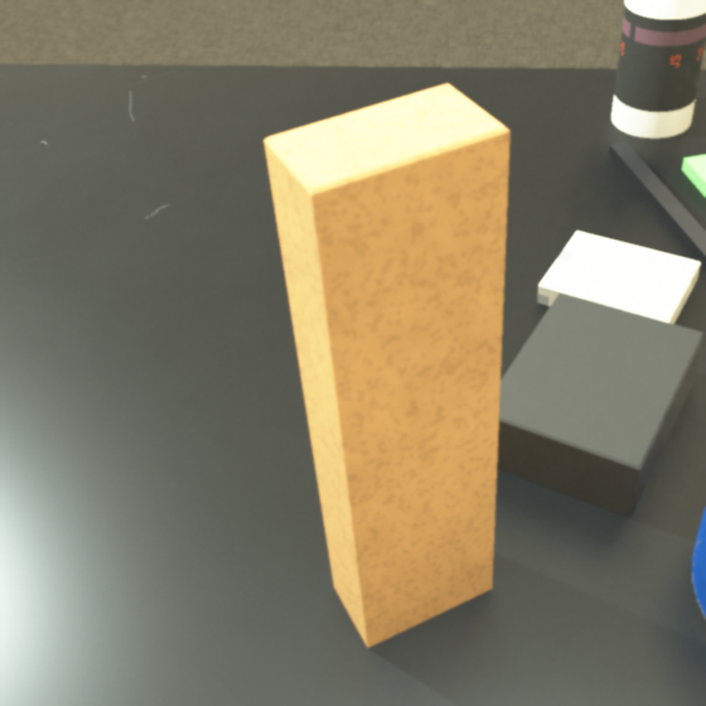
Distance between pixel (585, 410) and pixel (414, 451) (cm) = 10
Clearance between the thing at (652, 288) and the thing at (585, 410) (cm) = 2
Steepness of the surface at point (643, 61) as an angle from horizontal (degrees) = 90
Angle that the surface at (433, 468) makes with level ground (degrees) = 90
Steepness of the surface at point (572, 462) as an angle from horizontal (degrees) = 90
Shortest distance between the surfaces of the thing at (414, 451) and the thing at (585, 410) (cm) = 3
